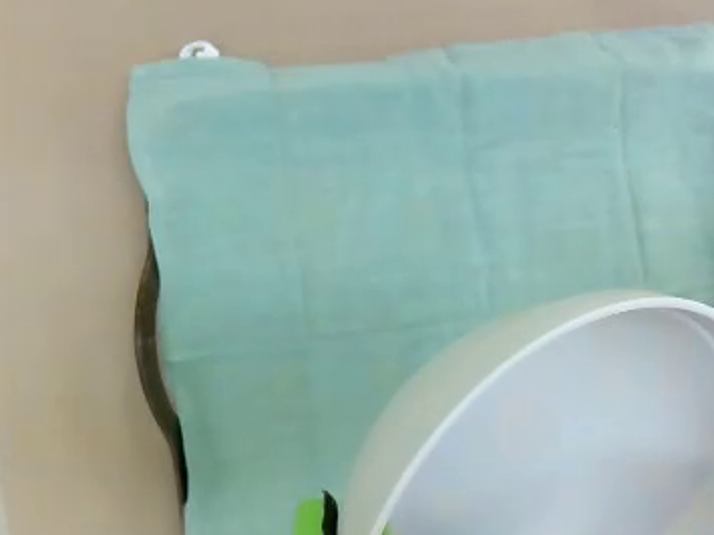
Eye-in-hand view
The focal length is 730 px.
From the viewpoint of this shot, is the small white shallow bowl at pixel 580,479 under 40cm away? Yep.
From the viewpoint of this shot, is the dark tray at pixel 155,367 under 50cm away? Yep.
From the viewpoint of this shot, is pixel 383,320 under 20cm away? Nope.
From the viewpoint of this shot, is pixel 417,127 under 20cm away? Nope.
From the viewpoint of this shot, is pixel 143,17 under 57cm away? Yep.
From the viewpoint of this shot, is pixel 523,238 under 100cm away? Yep.
